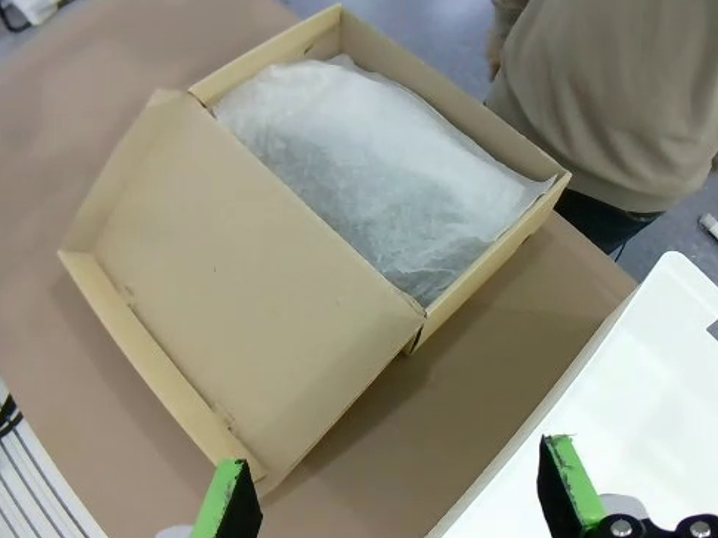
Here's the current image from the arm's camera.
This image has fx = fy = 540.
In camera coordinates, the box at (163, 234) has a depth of 20.1 in.
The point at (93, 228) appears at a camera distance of 21.2 in.
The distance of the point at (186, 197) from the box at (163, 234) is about 1.8 in.
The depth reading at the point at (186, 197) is 19.6 in.
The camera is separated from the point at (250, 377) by 18.8 in.
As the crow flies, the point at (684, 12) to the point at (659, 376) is 15.0 in.
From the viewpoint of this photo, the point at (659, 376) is 19.9 in away.
